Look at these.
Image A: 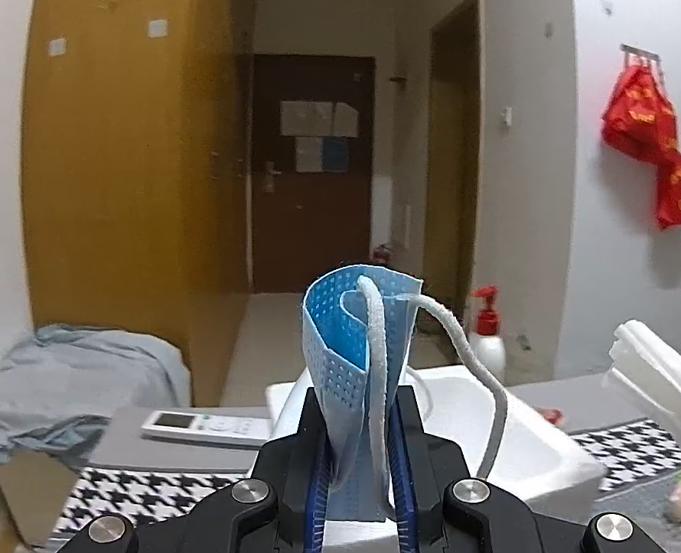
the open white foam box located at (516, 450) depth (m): 0.29
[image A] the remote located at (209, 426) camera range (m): 0.55
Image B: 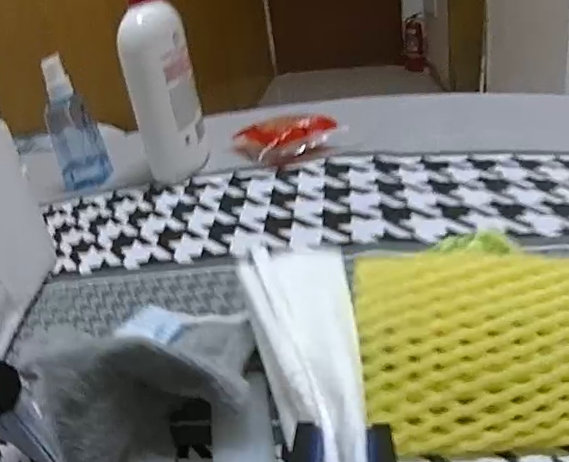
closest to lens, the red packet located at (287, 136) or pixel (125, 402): pixel (125, 402)
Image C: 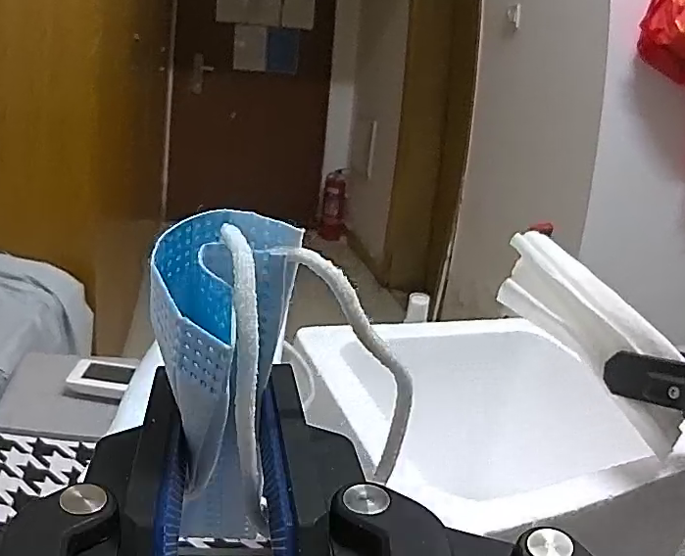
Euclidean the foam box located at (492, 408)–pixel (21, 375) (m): 0.43
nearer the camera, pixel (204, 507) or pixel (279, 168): pixel (204, 507)
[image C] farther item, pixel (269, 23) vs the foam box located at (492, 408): pixel (269, 23)
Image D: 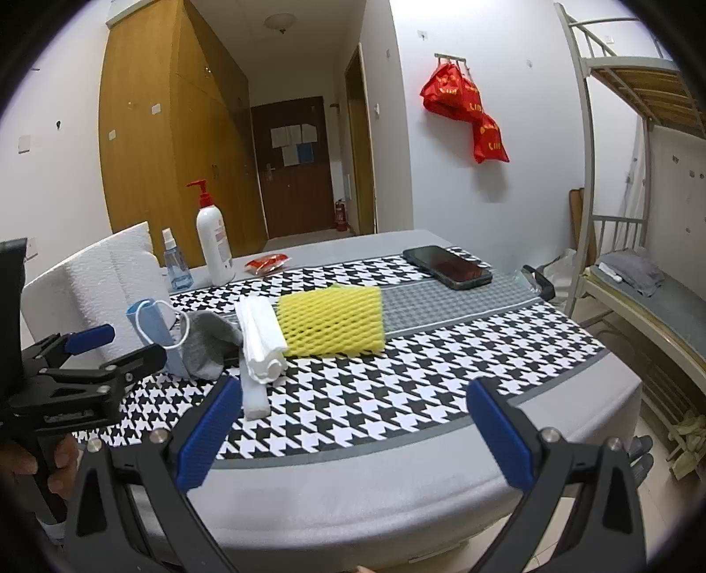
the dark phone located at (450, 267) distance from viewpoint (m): 0.40
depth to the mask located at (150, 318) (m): 0.20
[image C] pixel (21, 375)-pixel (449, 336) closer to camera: pixel (449, 336)
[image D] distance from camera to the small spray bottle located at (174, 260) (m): 0.45
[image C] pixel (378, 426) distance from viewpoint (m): 0.25
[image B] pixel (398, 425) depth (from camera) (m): 0.15
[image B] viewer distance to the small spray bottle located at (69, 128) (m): 0.40
